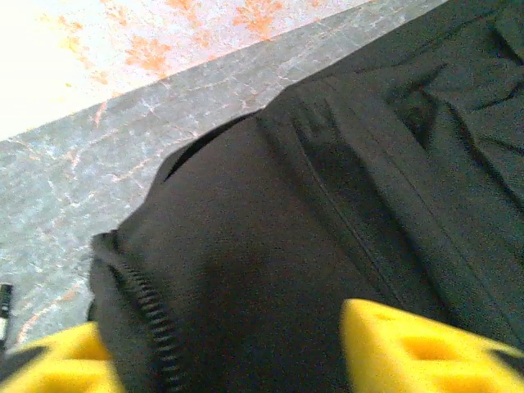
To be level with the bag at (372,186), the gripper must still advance 4.2 inches.
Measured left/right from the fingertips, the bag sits 2.5 inches right.
